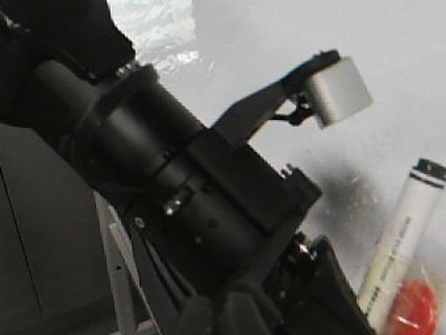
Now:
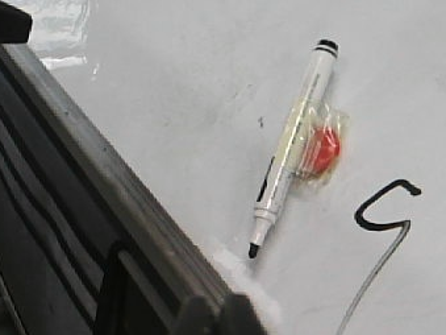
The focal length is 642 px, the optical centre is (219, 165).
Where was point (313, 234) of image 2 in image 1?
out of view
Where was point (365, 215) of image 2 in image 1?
out of view
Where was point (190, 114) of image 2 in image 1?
hidden
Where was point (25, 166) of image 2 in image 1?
hidden
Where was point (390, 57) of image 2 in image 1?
out of view
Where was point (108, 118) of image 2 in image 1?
hidden
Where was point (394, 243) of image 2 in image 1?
out of view
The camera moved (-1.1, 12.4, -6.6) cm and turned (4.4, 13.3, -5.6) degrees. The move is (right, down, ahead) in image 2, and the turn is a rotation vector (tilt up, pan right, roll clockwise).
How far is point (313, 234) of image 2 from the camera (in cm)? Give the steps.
In image 1: out of view, so can't triangulate
Estimated depth: about 35.6 cm
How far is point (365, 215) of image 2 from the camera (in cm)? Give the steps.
In image 1: out of view, so can't triangulate
Estimated depth: about 34.5 cm
